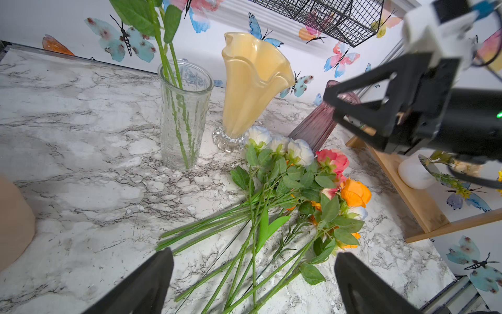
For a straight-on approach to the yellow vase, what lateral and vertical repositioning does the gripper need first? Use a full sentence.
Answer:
Before approaching the yellow vase, the arm must first move 0 in to the left and 2 in up.
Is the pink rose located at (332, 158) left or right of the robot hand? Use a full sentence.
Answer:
With respect to the fingers, the pink rose located at (332, 158) is located on the right.
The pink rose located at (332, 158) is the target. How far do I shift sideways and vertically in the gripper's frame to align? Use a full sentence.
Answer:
The alignment correction needed for the pink rose located at (332, 158) in the gripper frame is 8 in to the right and 5 in down.
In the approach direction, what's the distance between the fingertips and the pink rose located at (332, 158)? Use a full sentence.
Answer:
The fingertips would come level with the pink rose located at (332, 158) after a forward move of 14 in.
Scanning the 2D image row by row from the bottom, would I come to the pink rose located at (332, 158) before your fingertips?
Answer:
No.
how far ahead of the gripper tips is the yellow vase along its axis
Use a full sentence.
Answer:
Looking down the gripper's axis, the fingertips are behind the yellow vase by 10 in.
